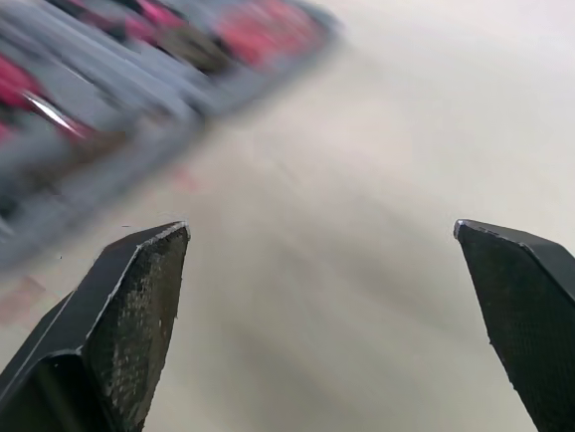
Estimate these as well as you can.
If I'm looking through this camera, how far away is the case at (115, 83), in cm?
Close to 20.9 cm.
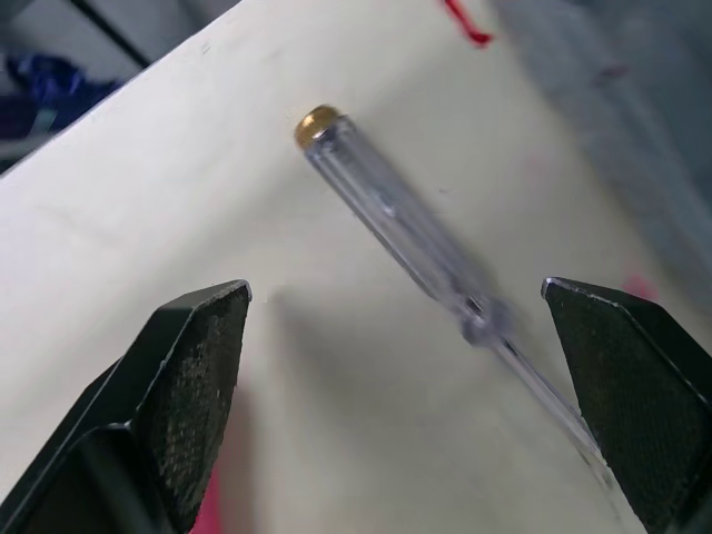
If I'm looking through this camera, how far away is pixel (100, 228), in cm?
Close to 11.9 cm.
